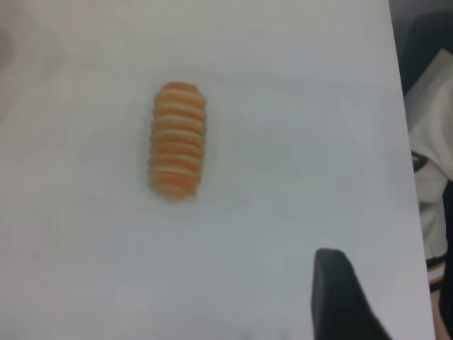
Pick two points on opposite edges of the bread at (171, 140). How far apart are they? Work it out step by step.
Real span ≈ 6.0 cm
Opposite edges: (151, 139), (204, 142)
Span in the image = sqrt((204 - 151)^2 + (142 - 139)^2) = 53 px
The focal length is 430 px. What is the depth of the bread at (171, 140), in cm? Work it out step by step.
Depth = focal length * real span / span in the image = 430 * 6.0 / 53 = 48.7 cm
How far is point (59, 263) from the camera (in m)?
0.454
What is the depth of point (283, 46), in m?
0.596
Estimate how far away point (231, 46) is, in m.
0.585
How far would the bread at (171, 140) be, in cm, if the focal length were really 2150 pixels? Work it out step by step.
Depth = focal length * real span / span in the image = 2150 * 6.0 / 53 = 243.4 cm
